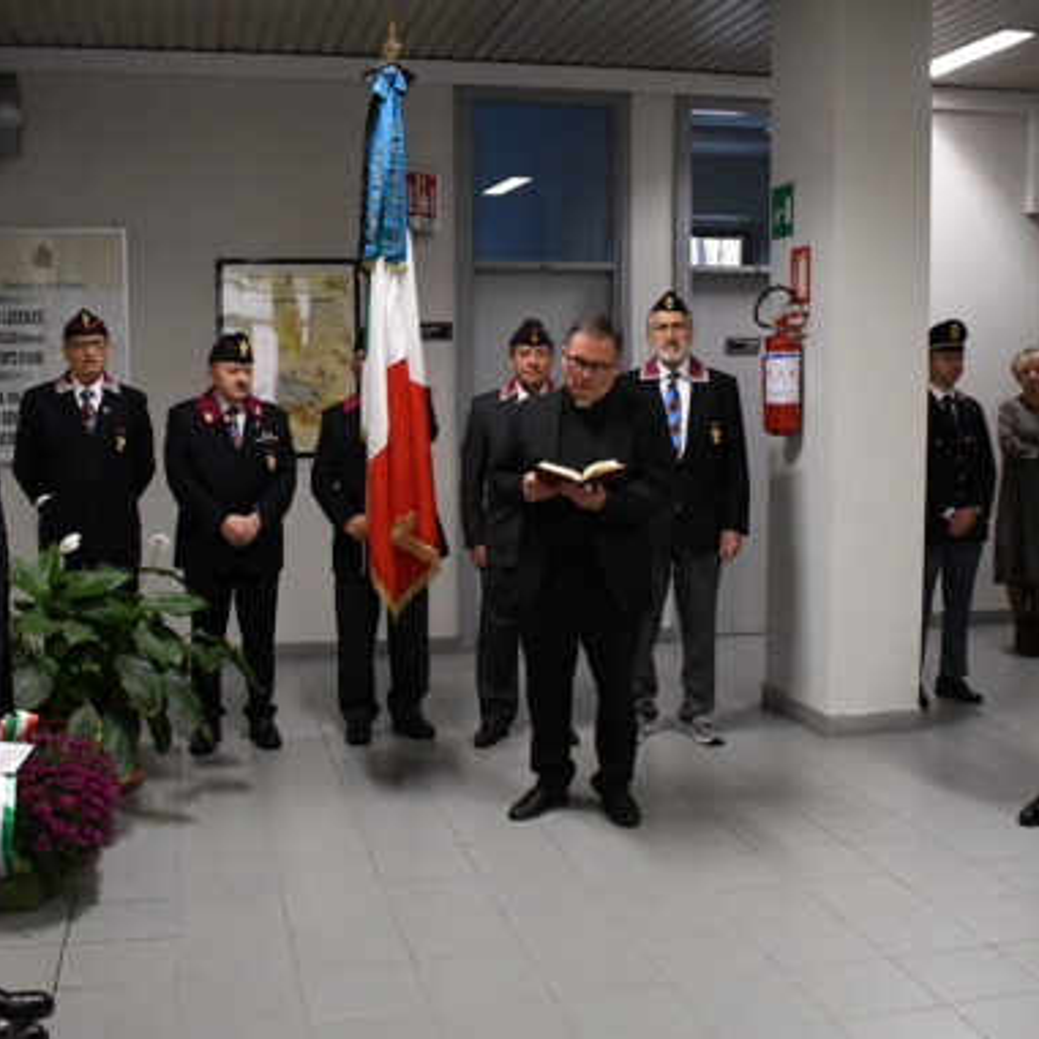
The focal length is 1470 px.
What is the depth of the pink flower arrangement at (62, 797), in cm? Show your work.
Edge pixels: (62, 731), (62, 882)
Actual span ≈ 38.6 cm
Apparent span = 882 - 731 = 151 px
Distance = focal length * actual span / apparent span = 1470 * 38.6 / 151 = 375.8 cm
